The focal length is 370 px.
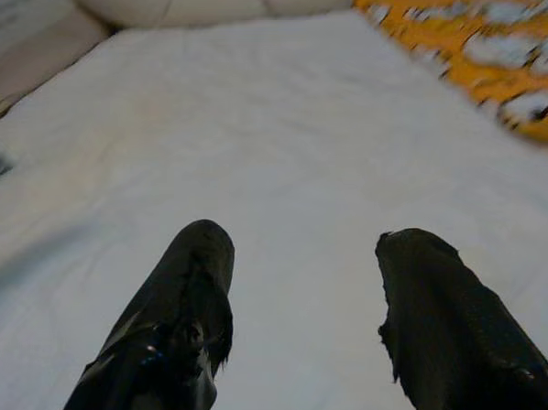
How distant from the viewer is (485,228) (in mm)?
338

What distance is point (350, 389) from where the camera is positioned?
23.7 cm

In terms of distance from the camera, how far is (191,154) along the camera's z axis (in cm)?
47.5

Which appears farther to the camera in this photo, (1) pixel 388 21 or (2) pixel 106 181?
(1) pixel 388 21

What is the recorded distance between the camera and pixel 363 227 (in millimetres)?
350

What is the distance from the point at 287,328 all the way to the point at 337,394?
5.8cm

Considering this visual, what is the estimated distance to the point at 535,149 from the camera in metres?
0.427

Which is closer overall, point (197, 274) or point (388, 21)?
point (197, 274)

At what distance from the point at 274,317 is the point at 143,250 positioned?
14.3 cm

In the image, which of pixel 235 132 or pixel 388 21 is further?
pixel 388 21

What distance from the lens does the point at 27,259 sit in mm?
340

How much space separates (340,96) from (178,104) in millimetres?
260

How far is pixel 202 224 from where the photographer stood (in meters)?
0.100

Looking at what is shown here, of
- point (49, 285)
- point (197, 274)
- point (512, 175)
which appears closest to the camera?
point (197, 274)

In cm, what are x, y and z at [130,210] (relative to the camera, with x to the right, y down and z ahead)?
(-15.2, 0.5, 39.2)

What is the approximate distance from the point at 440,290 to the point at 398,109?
51.1cm

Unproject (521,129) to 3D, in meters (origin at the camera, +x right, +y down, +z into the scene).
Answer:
(0.305, -0.093, 0.452)

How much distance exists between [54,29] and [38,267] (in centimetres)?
74.2

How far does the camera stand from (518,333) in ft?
0.199

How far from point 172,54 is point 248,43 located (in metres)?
0.172

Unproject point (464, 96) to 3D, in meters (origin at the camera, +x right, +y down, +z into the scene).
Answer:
(0.283, -0.162, 0.548)

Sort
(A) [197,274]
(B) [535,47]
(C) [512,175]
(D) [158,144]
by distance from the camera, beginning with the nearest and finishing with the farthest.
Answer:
(A) [197,274]
(C) [512,175]
(D) [158,144]
(B) [535,47]

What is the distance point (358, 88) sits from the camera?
1.971 feet
